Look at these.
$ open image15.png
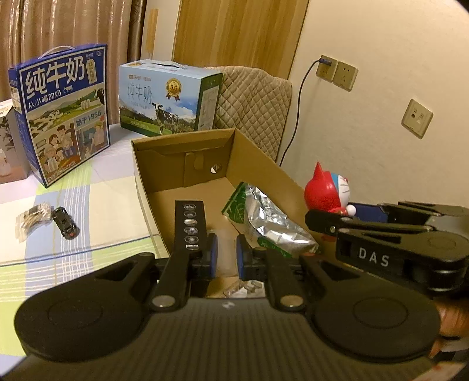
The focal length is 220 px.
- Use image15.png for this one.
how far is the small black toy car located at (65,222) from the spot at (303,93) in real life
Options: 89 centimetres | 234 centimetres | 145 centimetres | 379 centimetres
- 89 centimetres
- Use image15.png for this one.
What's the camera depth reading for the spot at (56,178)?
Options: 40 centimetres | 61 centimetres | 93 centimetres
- 40 centimetres
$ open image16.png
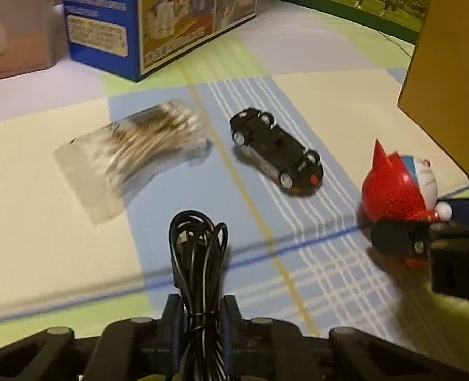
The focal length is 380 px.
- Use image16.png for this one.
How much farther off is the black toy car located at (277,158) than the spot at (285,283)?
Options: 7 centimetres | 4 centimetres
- 4 centimetres
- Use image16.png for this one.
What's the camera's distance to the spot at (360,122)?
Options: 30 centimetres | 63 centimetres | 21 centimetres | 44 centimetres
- 30 centimetres
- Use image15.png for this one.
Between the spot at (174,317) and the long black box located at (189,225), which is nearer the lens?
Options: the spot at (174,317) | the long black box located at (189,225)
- the spot at (174,317)
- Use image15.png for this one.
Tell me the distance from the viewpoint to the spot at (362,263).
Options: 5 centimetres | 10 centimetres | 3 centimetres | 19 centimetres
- 10 centimetres
